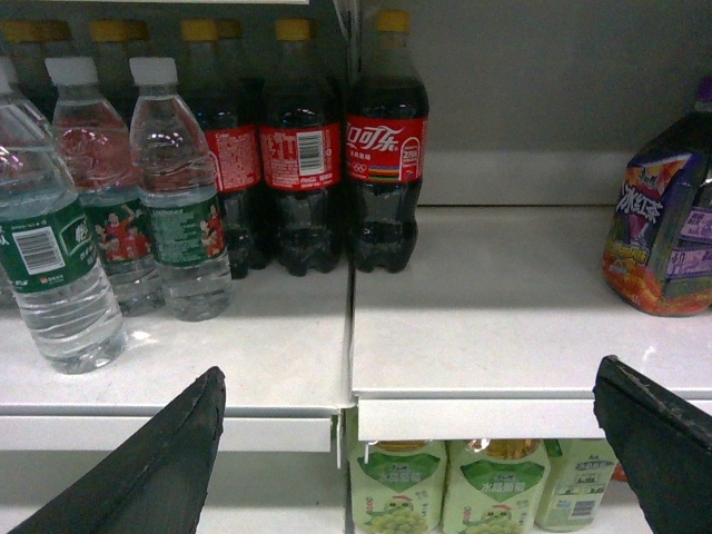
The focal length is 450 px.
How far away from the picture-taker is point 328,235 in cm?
47.0

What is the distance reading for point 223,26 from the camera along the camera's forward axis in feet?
1.415

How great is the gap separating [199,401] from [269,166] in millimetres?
364

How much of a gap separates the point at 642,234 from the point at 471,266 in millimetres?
165

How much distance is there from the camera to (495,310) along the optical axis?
1.378 feet

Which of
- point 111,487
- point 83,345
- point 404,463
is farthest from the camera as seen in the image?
point 404,463

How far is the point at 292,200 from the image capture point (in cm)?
43.3

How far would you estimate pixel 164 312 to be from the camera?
424 mm

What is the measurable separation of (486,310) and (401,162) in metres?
0.161

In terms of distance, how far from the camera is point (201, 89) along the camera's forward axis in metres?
0.396

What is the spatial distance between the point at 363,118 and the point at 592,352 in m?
0.282

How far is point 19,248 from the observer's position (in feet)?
0.944

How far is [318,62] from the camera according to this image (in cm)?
41.1

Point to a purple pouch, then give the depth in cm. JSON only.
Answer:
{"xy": [668, 211], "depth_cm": 37.6}

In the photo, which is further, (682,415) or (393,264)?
(393,264)

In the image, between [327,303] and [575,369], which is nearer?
[575,369]

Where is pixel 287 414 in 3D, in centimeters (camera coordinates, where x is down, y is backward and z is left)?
(10.2, -33.2, 5.8)

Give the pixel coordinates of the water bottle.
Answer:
[50, 268]

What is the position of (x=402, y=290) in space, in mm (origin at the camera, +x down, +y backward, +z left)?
(13, -449, -37)
